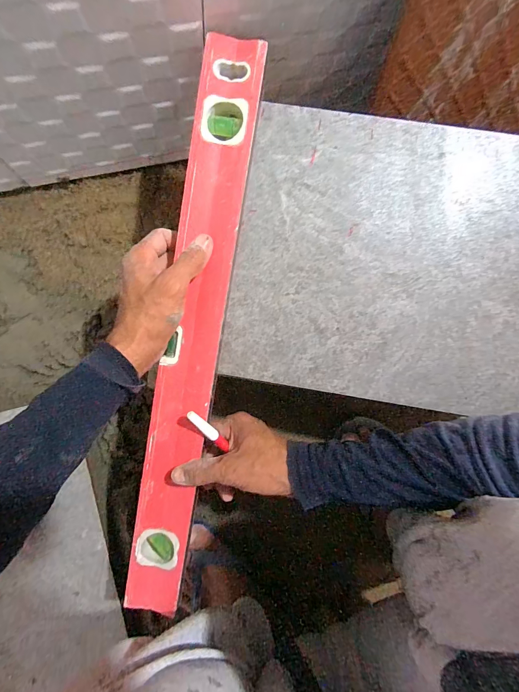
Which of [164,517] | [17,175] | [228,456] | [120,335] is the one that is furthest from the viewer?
[17,175]

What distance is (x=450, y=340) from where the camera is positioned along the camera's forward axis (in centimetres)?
35.1

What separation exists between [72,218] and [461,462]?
0.559 m

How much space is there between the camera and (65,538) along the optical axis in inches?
17.65

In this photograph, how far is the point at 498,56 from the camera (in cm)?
36.0

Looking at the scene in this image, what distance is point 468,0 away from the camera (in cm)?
29.7

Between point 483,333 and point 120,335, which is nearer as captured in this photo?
point 120,335

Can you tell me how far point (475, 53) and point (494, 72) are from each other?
1.94 inches

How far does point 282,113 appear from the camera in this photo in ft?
1.118

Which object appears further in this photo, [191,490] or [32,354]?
[32,354]

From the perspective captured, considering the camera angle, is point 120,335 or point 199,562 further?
point 199,562

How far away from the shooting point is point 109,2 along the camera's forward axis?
0.893ft

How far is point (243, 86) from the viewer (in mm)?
315

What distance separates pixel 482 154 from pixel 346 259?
16.9 centimetres

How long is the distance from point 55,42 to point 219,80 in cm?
14.0

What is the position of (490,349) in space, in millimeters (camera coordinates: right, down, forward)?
(242, 4, 352)

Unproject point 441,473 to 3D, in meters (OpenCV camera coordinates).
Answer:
(0.153, 0.107, 0.283)

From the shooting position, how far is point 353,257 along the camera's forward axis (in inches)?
13.74

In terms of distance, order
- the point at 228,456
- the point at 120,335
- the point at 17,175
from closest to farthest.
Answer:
the point at 120,335 < the point at 228,456 < the point at 17,175

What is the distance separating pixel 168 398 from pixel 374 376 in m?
0.218

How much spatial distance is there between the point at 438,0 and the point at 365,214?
0.586 ft

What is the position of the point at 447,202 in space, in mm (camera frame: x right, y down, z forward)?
(192, -146, 343)

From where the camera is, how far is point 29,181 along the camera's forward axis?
0.451 metres
